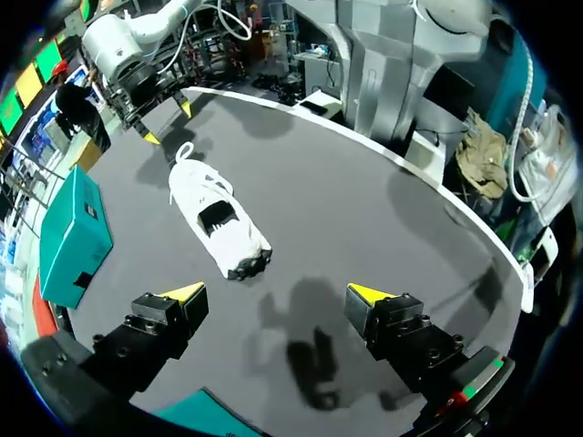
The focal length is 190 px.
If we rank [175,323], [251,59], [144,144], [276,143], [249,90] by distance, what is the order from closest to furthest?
[175,323], [276,143], [144,144], [249,90], [251,59]

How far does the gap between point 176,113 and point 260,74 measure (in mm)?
2433

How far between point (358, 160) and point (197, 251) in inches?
15.51

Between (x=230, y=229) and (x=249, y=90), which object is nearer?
(x=230, y=229)

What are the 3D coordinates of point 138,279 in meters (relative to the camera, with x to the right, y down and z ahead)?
(-0.308, 0.129, 0.305)

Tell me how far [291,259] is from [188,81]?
9.702 ft

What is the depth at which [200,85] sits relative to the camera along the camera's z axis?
2.12 m

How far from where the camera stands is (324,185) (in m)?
0.38

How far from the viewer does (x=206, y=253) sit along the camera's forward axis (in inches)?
12.89

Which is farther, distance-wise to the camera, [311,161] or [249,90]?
[249,90]

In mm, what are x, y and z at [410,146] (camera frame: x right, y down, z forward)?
(598, -343, 734)

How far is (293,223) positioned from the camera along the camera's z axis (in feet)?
1.13

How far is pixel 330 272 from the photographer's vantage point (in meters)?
0.30

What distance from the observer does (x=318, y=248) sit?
31.9 centimetres

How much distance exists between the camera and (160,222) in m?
0.37

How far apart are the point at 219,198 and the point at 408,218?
352mm

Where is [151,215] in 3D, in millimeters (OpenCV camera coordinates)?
(-315, -6, 377)

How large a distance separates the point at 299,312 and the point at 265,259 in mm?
101

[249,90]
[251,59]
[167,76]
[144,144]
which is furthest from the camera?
[251,59]

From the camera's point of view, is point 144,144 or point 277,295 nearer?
point 277,295

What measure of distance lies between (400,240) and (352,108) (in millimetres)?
640

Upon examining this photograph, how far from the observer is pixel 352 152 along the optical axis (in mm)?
423

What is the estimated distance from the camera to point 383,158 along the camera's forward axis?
0.41 meters
